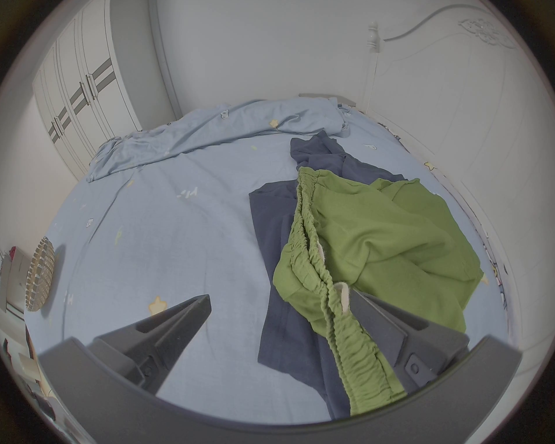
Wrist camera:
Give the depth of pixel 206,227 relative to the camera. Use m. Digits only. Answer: 0.247
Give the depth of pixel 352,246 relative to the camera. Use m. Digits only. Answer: 0.146
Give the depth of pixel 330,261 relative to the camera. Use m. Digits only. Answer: 0.153
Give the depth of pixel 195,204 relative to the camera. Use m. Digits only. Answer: 0.283
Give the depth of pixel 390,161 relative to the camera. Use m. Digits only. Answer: 0.367
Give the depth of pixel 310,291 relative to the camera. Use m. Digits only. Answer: 0.125
